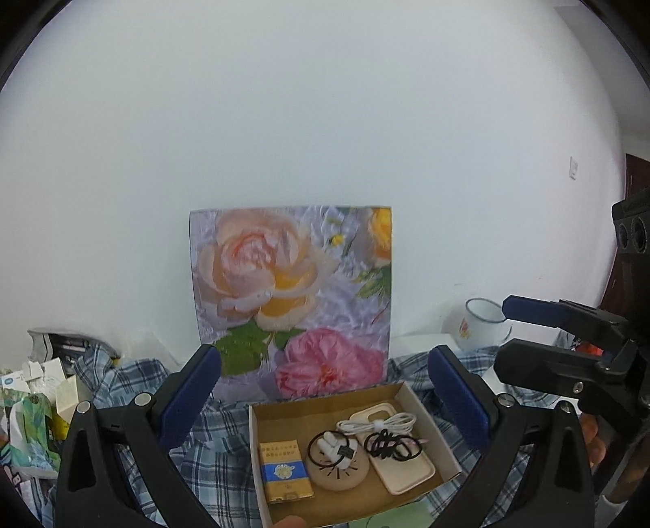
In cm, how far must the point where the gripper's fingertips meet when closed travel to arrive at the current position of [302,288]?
22.5

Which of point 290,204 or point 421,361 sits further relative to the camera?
point 421,361

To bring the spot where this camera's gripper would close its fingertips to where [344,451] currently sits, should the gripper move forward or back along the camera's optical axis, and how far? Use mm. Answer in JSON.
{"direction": "forward", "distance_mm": 115}

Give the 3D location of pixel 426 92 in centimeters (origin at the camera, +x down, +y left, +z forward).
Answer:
(-34.4, -19.3, 35.2)

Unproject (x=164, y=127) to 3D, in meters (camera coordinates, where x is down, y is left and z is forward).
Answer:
(-0.217, 0.238, 0.267)

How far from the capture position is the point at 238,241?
328 mm

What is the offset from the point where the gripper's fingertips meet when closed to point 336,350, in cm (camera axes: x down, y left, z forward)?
(8.4, -1.8, 24.4)

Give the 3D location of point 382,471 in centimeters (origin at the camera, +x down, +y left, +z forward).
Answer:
(26.1, -7.6, 24.6)

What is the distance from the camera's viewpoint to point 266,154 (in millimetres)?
332

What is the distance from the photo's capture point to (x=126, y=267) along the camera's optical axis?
0.323 meters

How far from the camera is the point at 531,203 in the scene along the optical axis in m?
0.526

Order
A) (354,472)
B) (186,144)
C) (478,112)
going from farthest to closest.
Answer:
(478,112), (186,144), (354,472)

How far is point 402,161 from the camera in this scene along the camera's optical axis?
1.290ft

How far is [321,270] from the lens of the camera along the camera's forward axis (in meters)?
0.356

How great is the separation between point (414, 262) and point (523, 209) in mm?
413

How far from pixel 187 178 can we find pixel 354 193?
265 mm

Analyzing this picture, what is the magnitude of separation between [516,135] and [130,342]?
40.10 inches

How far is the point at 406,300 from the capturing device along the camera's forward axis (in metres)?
0.511

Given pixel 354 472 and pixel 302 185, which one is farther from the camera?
pixel 302 185

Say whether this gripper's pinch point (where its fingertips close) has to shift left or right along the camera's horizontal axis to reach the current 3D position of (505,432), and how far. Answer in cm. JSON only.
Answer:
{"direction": "right", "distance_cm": 5.4}

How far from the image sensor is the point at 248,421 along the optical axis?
30.8cm

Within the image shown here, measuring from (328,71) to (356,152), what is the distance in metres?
0.149

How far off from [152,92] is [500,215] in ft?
2.517

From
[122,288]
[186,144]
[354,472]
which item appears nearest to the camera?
[354,472]

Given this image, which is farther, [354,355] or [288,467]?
[354,355]

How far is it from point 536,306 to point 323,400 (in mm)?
294

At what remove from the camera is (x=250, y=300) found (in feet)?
1.115
